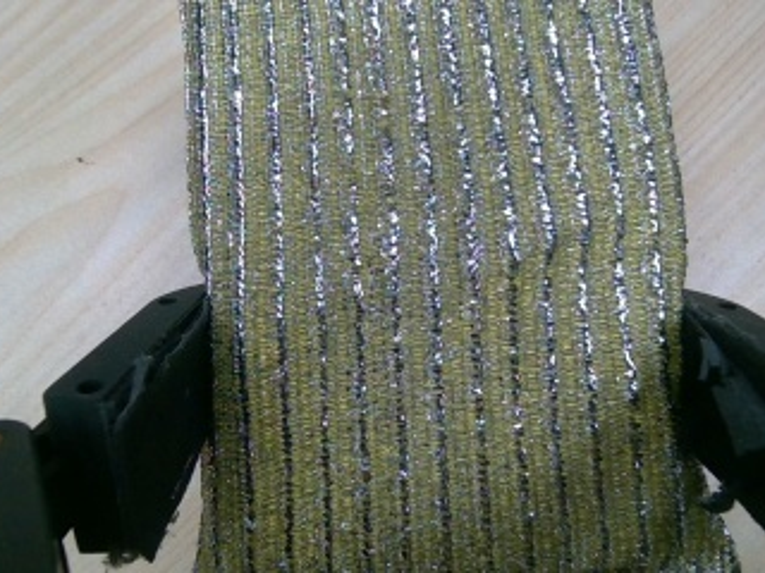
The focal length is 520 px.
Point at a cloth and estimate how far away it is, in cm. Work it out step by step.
Pixel: (438, 208)
Edge pixels: (210, 292), (683, 278)
Apparent size = sqrt((683 - 210)^2 + (292 - 278)^2) = 473 px
Physical size ≈ 7.5 cm
Depth = focal length * physical size / apparent size = 520 * 7.5 / 473 = 8.2 cm
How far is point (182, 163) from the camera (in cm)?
14.2
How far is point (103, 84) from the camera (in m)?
0.15
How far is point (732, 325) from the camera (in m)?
0.07
